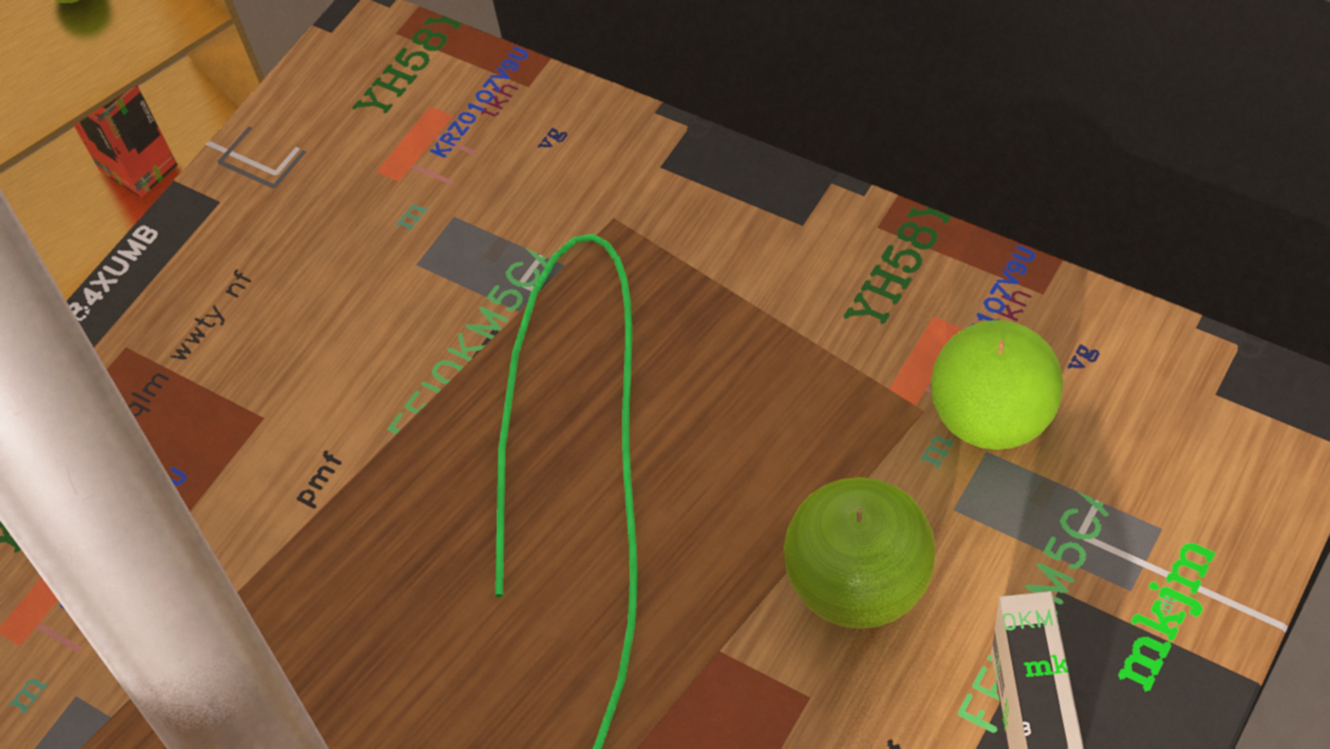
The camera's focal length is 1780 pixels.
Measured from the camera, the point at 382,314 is 110.7 centimetres away.
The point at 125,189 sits 240.4 centimetres from the camera.
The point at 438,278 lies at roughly 111.8 centimetres from the camera.
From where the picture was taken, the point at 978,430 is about 97.7 centimetres away.
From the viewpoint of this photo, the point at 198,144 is 243.6 centimetres away.
